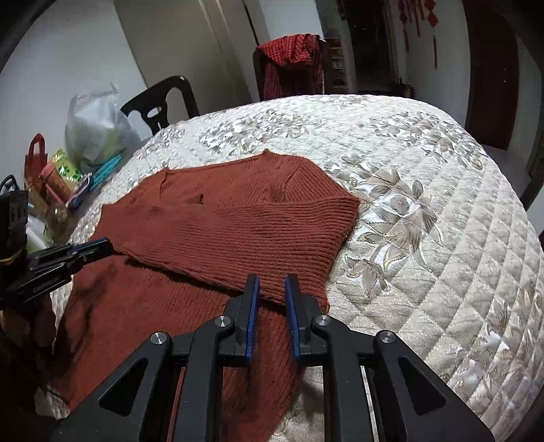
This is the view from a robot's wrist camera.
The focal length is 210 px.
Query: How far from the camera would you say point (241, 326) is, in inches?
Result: I'd estimate 3.0 inches.
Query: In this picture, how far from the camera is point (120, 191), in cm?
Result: Around 36.5 centimeters.
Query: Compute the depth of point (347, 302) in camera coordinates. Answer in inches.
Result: It's roughly 5.2 inches from the lens.
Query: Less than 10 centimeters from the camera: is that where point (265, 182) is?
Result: no
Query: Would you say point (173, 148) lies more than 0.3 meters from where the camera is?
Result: yes
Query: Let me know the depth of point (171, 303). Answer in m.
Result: Looks like 0.154 meters.
